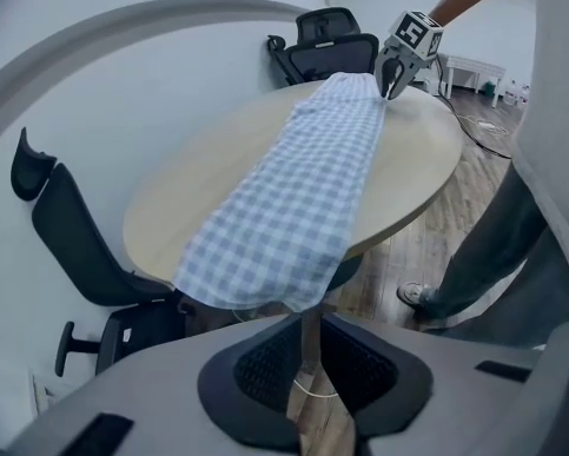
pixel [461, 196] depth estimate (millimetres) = 899
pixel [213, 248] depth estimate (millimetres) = 213
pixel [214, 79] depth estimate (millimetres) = 1018
